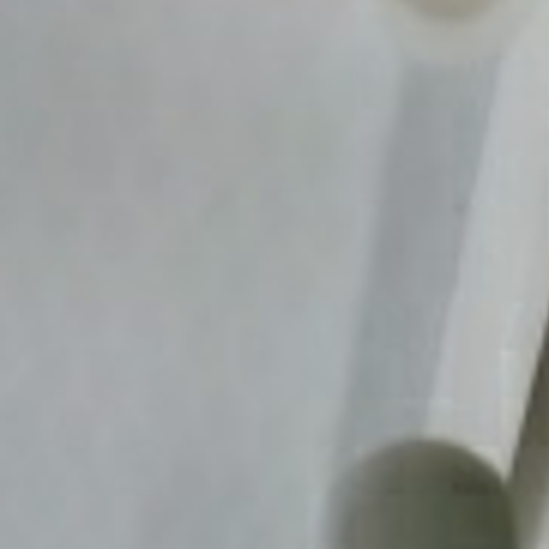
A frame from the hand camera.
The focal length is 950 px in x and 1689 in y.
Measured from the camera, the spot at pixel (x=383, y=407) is 175 mm away.
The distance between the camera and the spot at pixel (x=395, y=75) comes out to 156 mm.
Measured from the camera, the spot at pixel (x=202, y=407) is 176 mm away.
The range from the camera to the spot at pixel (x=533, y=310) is 151 mm.
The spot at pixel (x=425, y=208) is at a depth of 163 mm.
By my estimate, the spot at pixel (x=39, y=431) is 177 mm from the camera.
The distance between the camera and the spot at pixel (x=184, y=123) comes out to 159 mm.
